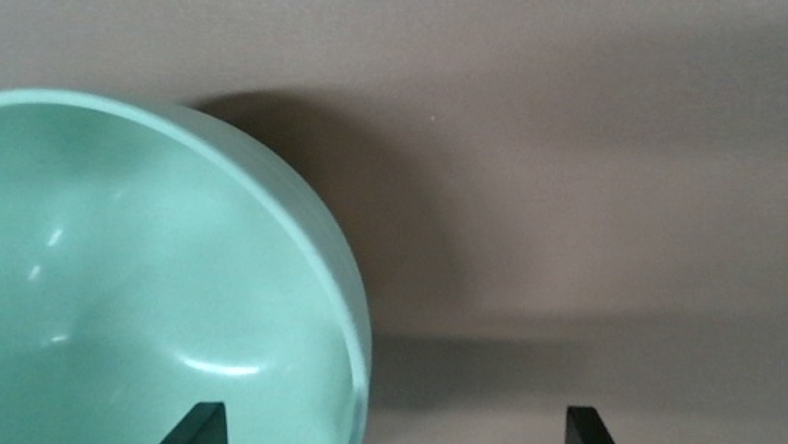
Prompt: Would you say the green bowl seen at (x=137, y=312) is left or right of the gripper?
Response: left

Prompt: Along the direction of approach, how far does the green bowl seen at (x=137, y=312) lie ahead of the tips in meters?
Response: 0.042 meters

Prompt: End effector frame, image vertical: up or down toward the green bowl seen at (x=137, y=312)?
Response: up

